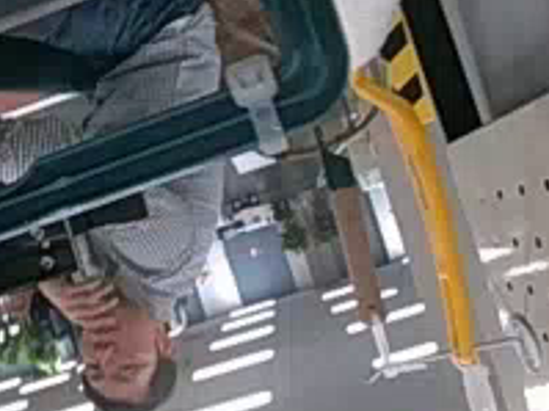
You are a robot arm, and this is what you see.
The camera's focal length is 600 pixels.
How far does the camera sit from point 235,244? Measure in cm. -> approximately 719.4 cm
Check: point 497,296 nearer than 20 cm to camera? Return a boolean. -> false
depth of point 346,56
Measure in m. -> approximately 0.113 m
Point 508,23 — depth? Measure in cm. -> approximately 36.0 cm
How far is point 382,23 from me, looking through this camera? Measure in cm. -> approximately 21.4 cm
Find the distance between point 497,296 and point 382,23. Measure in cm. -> approximately 25.9 cm
